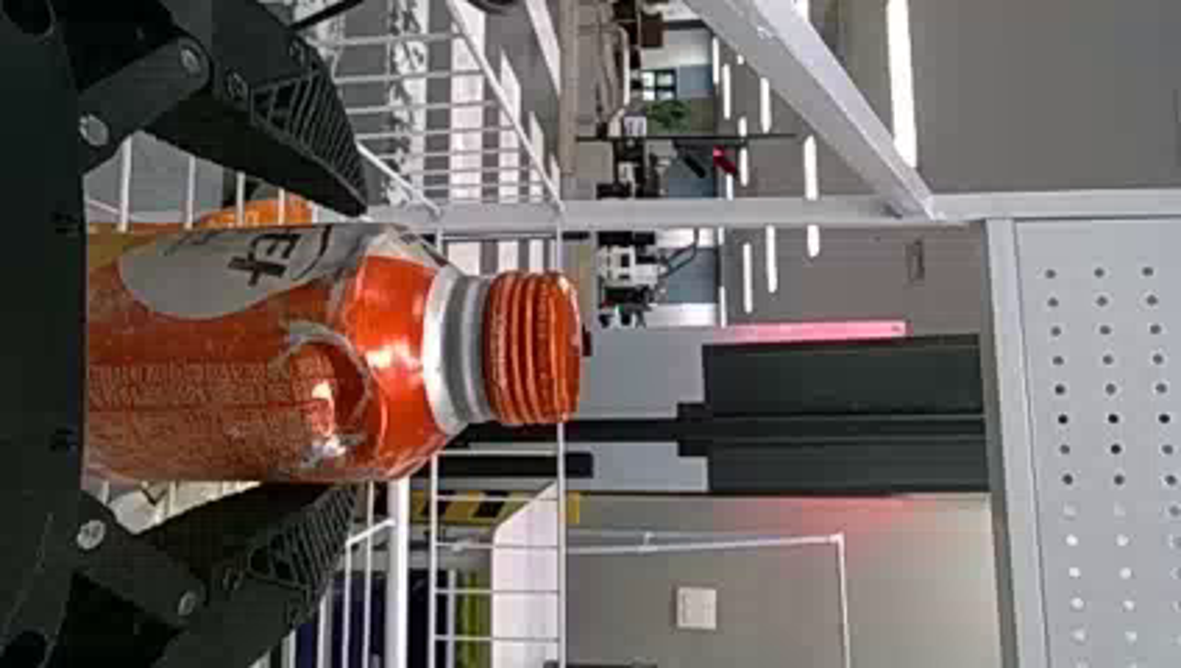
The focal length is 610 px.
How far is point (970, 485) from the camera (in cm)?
120.9
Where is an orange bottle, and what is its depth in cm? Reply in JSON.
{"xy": [304, 352], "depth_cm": 12.4}
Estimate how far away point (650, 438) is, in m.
1.223
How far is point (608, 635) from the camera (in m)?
1.922
